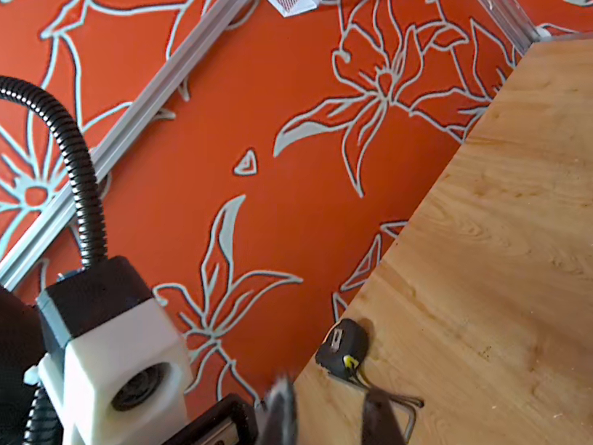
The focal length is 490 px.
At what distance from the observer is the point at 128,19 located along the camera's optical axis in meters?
0.66

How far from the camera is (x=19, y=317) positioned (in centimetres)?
24.1

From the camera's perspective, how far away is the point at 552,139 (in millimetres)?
641

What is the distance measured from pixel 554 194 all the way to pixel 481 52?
0.35m

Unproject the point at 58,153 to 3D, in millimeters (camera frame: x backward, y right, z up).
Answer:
(-677, -317, 93)

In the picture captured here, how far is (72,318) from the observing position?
0.550 feet

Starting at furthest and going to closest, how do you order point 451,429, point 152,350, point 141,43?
point 141,43 > point 451,429 > point 152,350

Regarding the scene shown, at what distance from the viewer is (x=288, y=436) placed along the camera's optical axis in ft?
0.28

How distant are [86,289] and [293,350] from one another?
2.301 ft

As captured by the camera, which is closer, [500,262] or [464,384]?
[464,384]

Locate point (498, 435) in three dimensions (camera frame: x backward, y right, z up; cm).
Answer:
(-49.7, 19.8, -18.8)

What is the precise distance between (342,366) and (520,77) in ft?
1.69

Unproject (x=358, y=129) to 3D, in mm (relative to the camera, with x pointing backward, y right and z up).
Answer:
(-794, 105, 147)

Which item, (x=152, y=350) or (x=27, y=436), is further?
(x=27, y=436)

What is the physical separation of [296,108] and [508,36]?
420 millimetres

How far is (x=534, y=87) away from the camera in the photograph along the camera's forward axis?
2.385 feet

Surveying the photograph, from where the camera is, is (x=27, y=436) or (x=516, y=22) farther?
(x=516, y=22)

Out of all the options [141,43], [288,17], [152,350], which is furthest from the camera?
[288,17]

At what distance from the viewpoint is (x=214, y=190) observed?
74.8 cm

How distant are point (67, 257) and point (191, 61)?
304 mm

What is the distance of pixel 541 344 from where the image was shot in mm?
508

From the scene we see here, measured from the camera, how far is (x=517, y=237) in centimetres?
60.4

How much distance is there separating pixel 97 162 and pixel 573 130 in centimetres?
64.1
